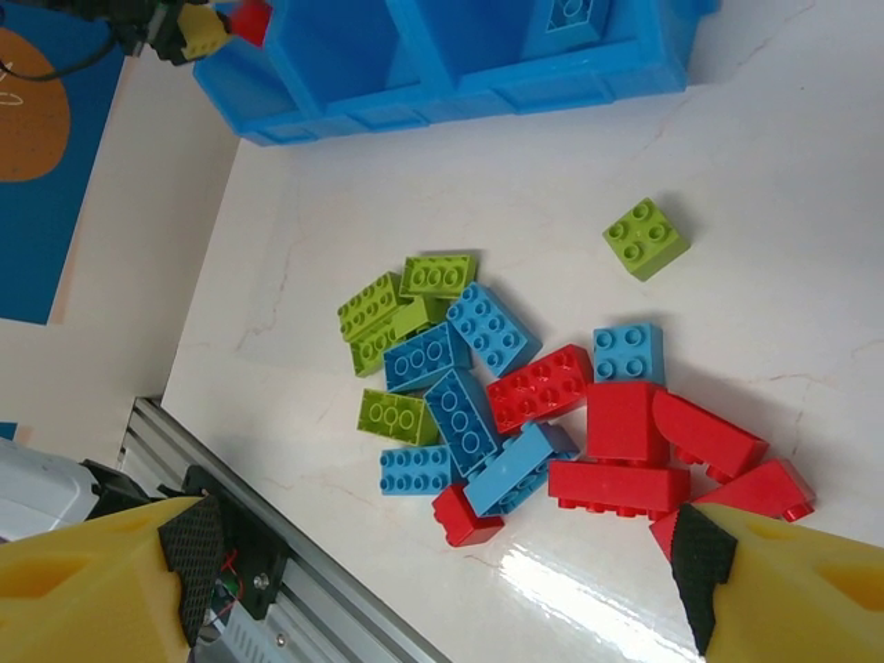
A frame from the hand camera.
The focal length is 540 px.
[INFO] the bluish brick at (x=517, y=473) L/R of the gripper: right
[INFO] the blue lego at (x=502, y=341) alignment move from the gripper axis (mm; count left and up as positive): [-35, -84]
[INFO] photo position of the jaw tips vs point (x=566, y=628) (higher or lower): higher
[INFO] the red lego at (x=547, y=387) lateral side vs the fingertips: right
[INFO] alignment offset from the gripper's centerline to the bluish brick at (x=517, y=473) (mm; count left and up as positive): [-40, -134]
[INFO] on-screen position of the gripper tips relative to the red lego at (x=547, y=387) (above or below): below
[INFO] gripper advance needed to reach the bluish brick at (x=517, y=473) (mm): 166
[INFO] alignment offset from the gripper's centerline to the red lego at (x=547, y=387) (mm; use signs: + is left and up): [-59, -98]
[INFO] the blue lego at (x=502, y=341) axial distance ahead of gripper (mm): 228
